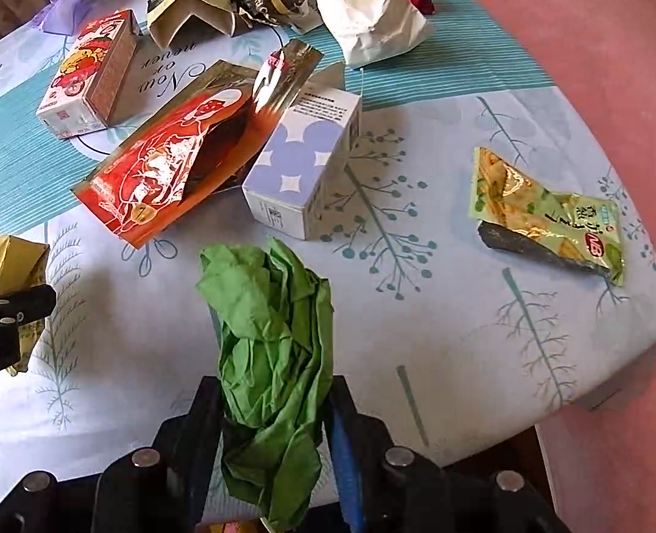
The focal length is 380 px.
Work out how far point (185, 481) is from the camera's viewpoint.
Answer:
About 6.4 centimetres
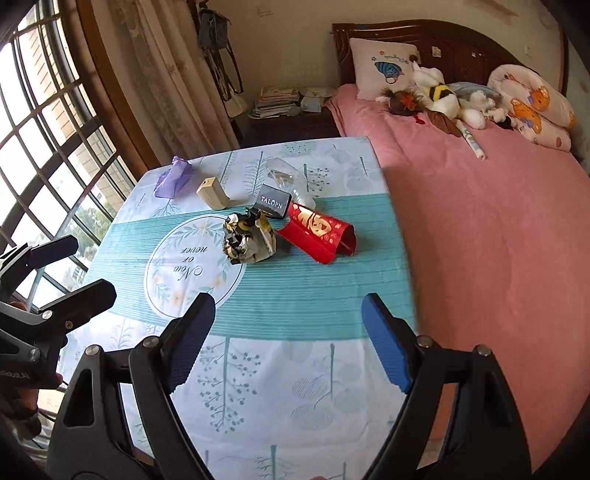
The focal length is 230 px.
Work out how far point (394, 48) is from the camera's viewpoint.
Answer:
About 80.5 centimetres
